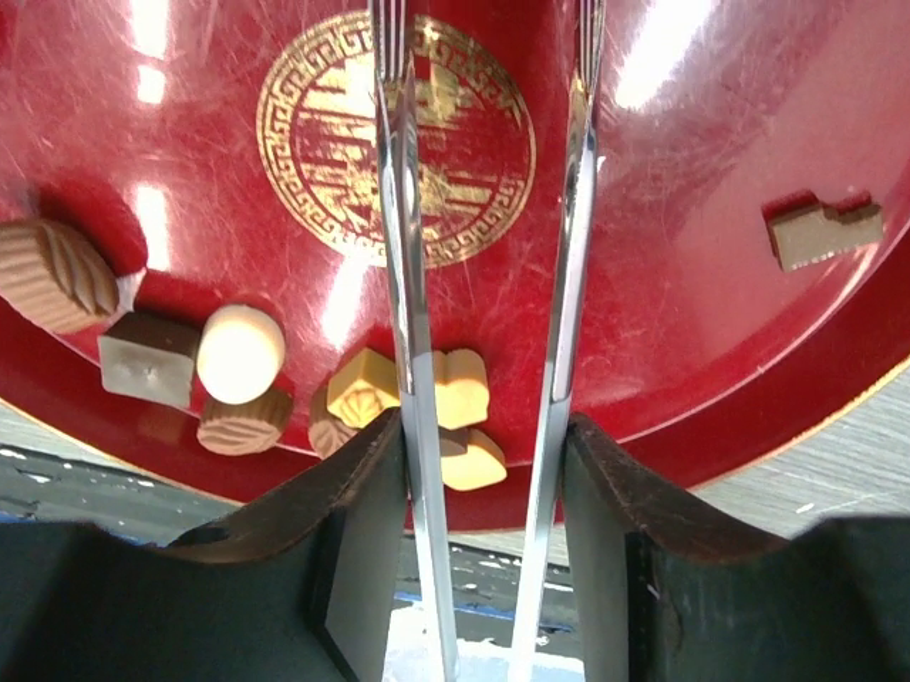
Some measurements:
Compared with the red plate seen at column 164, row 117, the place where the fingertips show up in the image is lower.
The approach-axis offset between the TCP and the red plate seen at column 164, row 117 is 0.06 metres.
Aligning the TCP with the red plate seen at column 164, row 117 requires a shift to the left.
